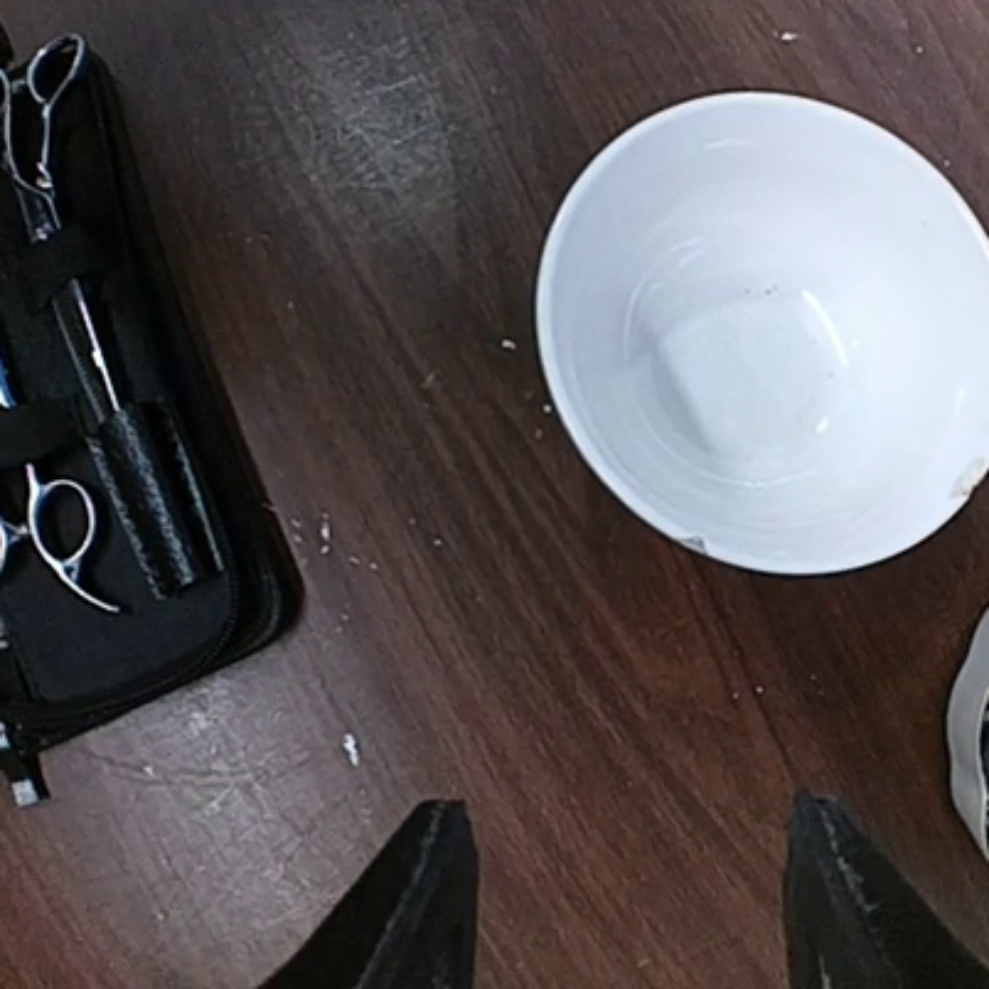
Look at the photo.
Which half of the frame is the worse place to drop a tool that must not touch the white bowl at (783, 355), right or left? right
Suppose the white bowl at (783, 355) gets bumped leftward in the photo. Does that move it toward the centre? yes
